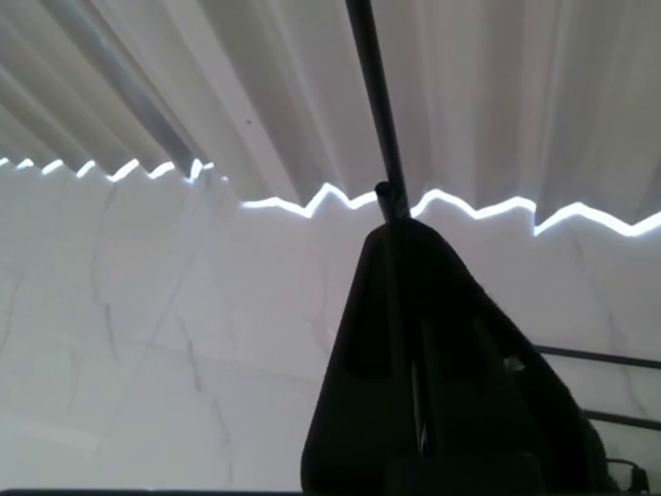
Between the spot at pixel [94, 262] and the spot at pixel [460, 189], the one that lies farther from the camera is the spot at pixel [94, 262].
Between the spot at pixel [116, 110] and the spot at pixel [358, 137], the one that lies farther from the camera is the spot at pixel [116, 110].
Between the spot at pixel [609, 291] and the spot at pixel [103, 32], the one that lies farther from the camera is the spot at pixel [103, 32].
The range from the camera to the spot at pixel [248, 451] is 1.20 metres.
